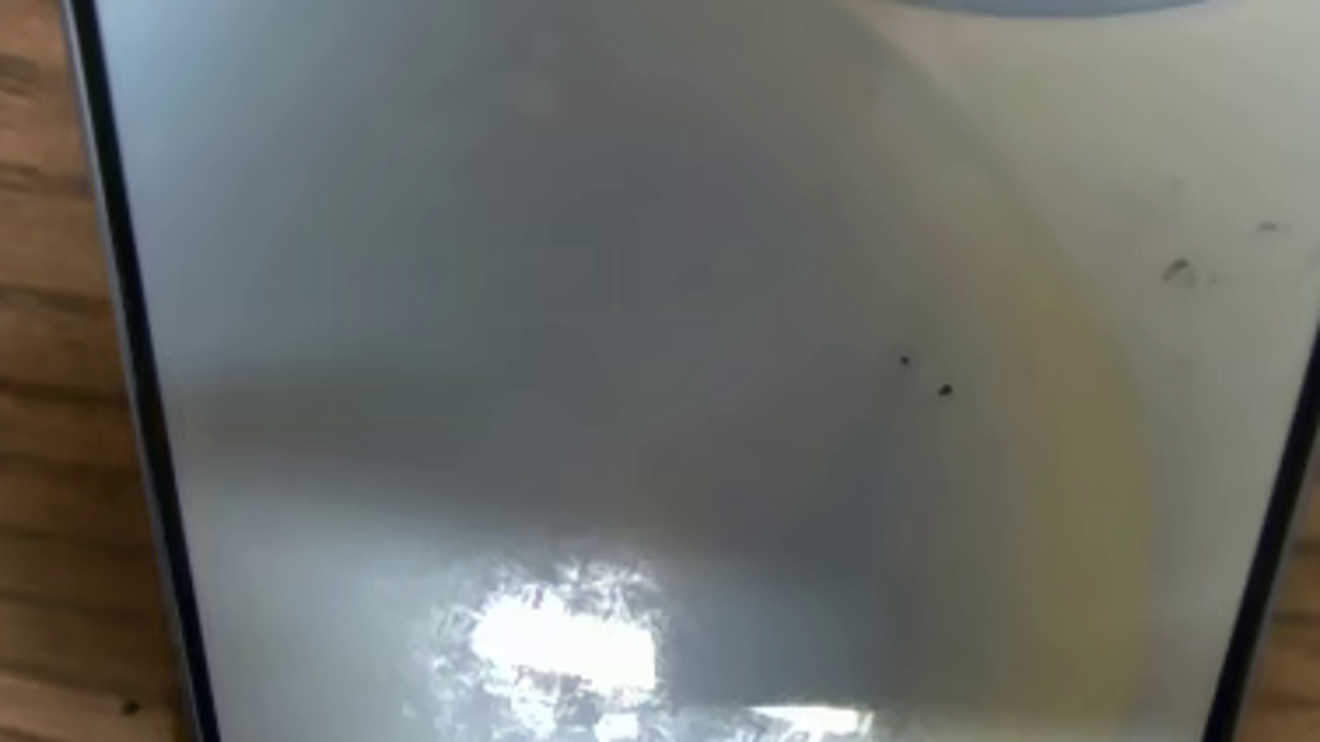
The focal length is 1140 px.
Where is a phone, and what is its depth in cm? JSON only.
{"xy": [747, 166], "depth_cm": 6.8}
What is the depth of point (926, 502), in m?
0.076
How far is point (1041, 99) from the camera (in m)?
0.066
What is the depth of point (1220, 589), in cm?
8.0
